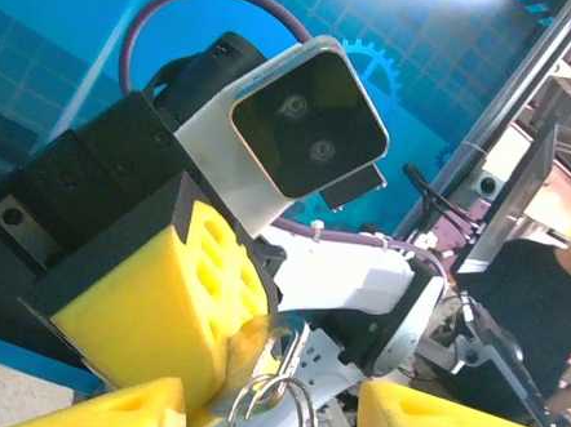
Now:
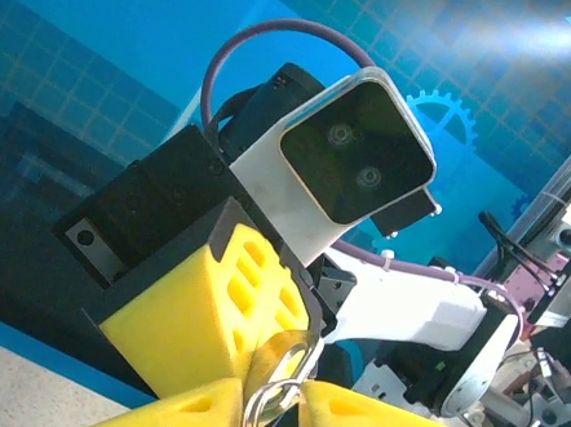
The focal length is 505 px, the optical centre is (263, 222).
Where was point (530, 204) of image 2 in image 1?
[452, 154]
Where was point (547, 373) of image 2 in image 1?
[469, 317]
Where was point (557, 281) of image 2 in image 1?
[477, 230]
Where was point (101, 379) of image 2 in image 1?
[24, 357]
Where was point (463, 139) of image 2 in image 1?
[387, 90]
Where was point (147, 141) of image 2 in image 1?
[53, 100]
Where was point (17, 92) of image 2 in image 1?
out of view
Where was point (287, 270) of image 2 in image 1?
moved
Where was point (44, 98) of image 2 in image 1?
out of view
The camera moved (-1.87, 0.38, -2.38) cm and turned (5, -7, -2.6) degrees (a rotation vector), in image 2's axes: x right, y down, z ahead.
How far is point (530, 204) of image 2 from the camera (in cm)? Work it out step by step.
Match in image 1: (452, 154)
Lens distortion: small
Corrected for the turn = (452, 154) rotated by (-5, 7, 2.6) degrees = (526, 206)
Shift in x = 526 - 530 = -4 px, too small to triangulate
Depth ≈ 77.6 cm
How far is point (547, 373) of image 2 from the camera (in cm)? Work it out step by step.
Match in image 1: (469, 317)
Lens distortion: small
Corrected for the turn = (469, 317) rotated by (-5, 7, 2.6) degrees = (545, 382)
Shift in y = 382 - 373 = 9 px, too small to triangulate
Depth ≈ 69.4 cm
